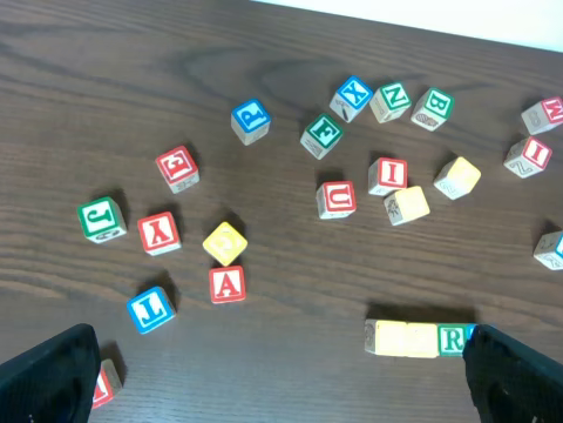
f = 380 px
To reach the yellow cube seen at 225,242, the hand has to go left.
Taken left-right from the claw, the blue-lettered cube seen at 249,122 is located 3.0 cm to the left.
In the gripper's forward direction, the gap from the tips to the yellow cube seen at 225,242 measures 22.7 cm.
To be level with the blue-lettered cube seen at 249,122, the gripper must still advance 30.4 cm.
